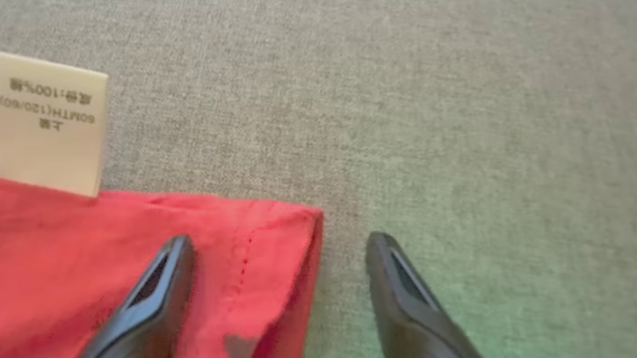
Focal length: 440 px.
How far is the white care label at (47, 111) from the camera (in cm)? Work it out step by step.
True size ≈ 3.3 cm
Endpoints: (41, 185), (52, 62)
Apparent size = √((52 − 41)² + (185 − 62)²) = 123 px
Distance from the camera = focal length × true size ÷ apparent size = 440 × 3.3 ÷ 123 = 11.8 cm
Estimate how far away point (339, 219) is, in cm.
11.9
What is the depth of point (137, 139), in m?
0.131
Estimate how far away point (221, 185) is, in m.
0.124
